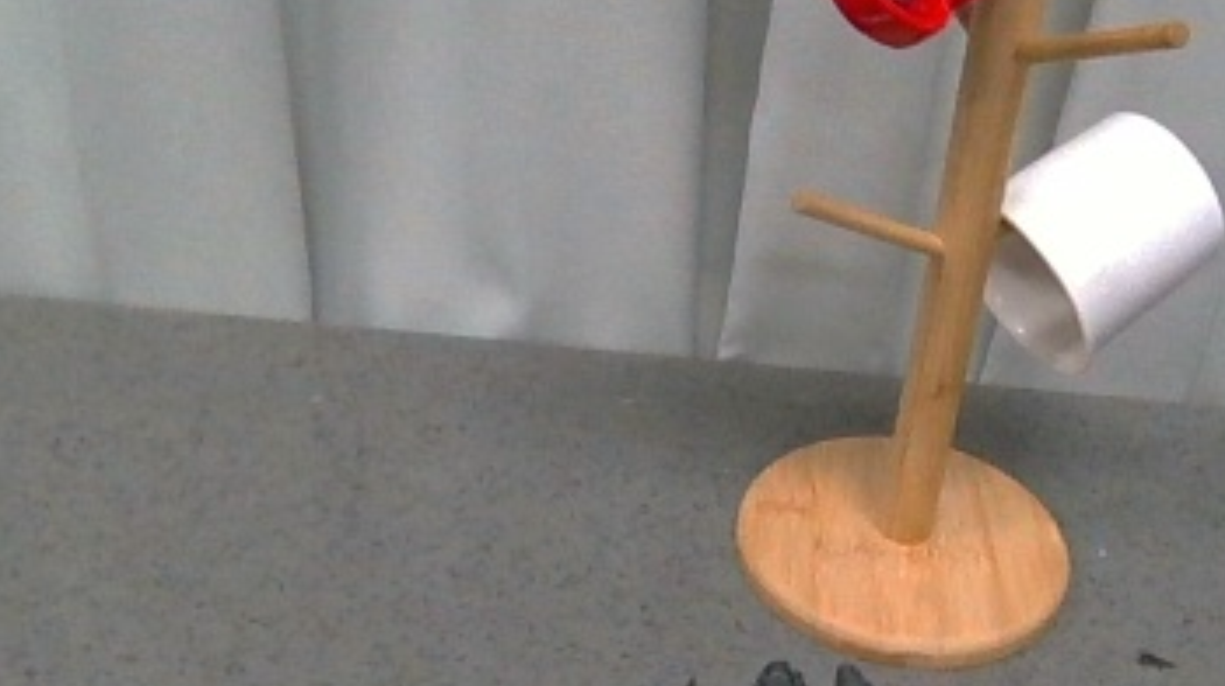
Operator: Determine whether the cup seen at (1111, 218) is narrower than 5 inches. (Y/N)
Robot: Y
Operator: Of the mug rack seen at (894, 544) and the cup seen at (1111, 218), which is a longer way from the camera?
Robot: the mug rack
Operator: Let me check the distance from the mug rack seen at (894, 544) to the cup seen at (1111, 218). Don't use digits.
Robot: six inches
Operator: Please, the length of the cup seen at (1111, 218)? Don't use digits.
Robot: four inches
